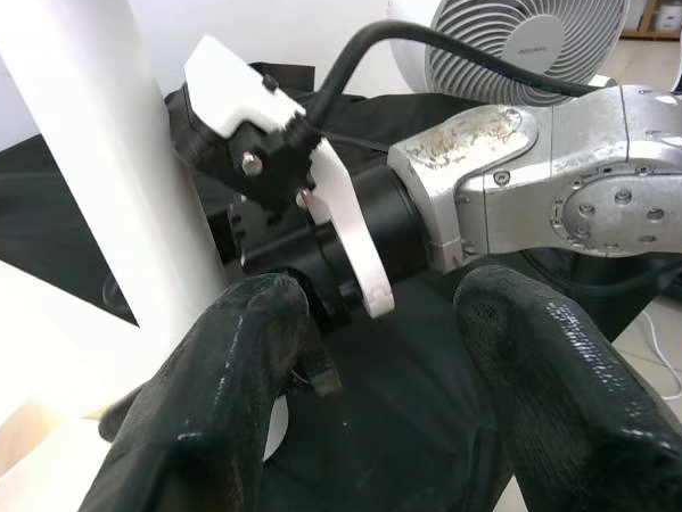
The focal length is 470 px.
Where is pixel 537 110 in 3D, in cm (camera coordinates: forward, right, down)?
(18.2, 7.7, -5.7)

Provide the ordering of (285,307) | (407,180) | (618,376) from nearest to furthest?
(618,376) → (285,307) → (407,180)

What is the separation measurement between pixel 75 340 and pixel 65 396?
0.137 feet

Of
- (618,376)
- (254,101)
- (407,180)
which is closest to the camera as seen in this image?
(618,376)

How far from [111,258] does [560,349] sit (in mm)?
150

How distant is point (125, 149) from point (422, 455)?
0.18 metres

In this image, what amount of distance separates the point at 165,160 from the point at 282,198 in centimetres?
4.2

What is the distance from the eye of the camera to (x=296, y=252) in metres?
0.17

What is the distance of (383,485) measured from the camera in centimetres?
21.1

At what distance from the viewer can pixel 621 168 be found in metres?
0.16

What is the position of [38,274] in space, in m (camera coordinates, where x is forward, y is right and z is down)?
(0.319, -0.212, 0.013)

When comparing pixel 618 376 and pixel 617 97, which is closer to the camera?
pixel 618 376

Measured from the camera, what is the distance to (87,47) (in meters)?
0.13

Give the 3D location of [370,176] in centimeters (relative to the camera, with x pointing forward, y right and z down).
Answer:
(18.9, 1.2, -3.2)

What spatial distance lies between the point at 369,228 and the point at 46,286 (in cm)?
23.2

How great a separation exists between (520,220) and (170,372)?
0.493 ft

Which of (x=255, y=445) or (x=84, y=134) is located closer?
(x=255, y=445)

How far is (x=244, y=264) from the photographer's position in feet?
0.56

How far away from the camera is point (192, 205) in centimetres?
16.8

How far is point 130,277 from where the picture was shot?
16.6cm

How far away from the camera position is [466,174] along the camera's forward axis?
0.17 m

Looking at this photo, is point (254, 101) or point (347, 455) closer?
point (254, 101)

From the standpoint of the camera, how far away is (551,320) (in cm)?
7.1
